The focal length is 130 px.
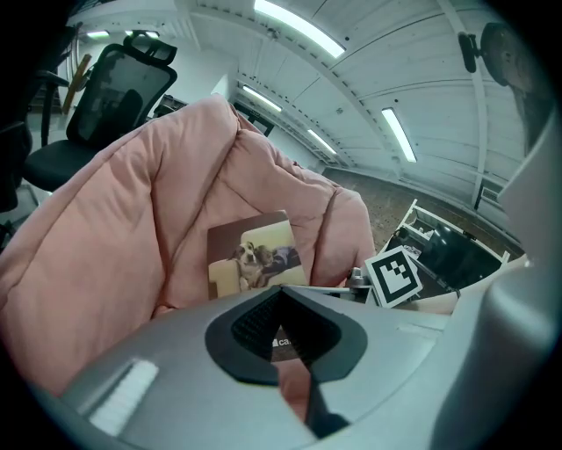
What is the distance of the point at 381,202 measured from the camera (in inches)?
128.82

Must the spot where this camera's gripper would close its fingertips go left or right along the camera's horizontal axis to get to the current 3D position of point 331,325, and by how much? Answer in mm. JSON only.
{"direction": "right", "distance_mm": 19}

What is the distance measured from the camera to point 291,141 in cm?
451.9

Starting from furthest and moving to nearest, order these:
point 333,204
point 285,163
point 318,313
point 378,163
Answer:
point 378,163 → point 333,204 → point 285,163 → point 318,313

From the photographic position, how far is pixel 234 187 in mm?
300

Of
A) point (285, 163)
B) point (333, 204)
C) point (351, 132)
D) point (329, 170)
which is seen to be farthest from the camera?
point (329, 170)

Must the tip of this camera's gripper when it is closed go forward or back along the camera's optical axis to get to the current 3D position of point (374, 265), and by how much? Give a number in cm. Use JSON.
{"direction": "forward", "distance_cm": 2.7}

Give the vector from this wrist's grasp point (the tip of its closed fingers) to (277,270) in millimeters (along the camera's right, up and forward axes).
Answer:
(-12, -21, 94)

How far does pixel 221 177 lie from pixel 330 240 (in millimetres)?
353

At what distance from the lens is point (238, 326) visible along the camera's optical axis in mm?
61

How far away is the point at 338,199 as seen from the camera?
0.46 metres

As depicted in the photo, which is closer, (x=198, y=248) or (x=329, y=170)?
(x=198, y=248)

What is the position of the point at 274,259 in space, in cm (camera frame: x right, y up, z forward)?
(-1.0, -5.9, 21.2)

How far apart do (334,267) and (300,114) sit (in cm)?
467.0

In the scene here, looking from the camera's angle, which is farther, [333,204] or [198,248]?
[333,204]

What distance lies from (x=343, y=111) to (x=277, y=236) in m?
3.66

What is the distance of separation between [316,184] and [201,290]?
414 millimetres

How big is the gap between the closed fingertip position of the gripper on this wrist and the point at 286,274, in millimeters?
92

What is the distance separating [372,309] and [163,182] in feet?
0.95

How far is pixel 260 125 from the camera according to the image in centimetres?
438.9

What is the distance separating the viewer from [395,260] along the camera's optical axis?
13.3 cm

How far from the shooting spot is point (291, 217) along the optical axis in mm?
374

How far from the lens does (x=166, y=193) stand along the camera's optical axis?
6.97 inches

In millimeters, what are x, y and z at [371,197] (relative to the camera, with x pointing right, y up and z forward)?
(2816, 813, 3577)

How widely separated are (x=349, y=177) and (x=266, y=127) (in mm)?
3712

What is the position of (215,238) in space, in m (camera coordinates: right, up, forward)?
(-0.122, -0.028, 0.234)

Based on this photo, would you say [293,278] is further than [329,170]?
No
